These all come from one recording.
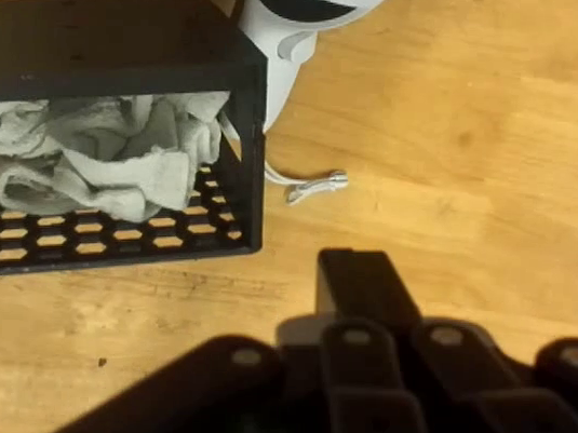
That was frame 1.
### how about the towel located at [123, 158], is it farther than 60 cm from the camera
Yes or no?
No.

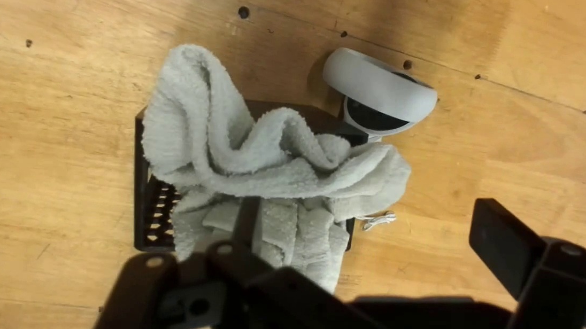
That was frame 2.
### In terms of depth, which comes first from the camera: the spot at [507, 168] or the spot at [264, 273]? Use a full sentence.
In the depth comparison of the spot at [507, 168] and the spot at [264, 273], the closer one is the spot at [264, 273].

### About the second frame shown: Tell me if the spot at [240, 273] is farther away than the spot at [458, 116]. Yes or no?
No.

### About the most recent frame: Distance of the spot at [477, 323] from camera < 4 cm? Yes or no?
No.

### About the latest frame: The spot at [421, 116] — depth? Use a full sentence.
Along the camera's viewing axis, the spot at [421, 116] is 29.6 cm out.

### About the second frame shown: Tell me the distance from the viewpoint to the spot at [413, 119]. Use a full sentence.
Looking through the camera, the spot at [413, 119] is about 29.5 cm away.

